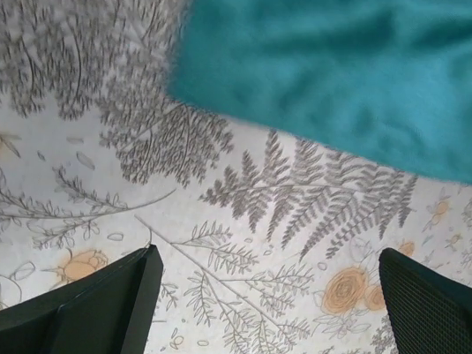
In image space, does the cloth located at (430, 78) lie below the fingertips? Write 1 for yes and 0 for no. 0
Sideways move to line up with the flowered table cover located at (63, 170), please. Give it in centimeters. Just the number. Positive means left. 8.5
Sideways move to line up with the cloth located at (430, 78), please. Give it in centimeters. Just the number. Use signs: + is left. -9.7
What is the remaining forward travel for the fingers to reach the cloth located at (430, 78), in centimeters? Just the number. 12.2
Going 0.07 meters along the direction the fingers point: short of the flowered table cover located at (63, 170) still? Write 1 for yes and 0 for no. 0
